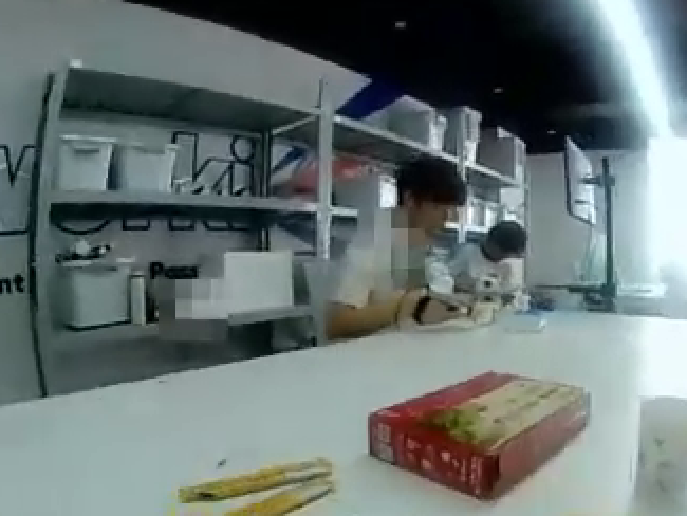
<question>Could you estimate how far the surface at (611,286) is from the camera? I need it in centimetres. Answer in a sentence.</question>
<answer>The z-distance from the camera to the surface at (611,286) is 185 centimetres.</answer>
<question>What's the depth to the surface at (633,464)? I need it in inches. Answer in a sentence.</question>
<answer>From the viewpoint of this photo, the surface at (633,464) is 14 inches away.</answer>
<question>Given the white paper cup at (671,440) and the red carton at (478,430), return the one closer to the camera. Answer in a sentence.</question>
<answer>The nearer to the camera, of the white paper cup at (671,440) and the red carton at (478,430), is the white paper cup.</answer>
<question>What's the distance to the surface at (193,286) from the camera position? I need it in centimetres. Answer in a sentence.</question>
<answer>Relative to the camera, the surface at (193,286) sits at a depth of 201 centimetres.</answer>
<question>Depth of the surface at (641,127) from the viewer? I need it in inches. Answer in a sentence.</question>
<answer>The estimated depth of the surface at (641,127) from the camera is 161 inches.</answer>
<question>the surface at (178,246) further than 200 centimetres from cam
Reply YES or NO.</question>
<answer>YES</answer>
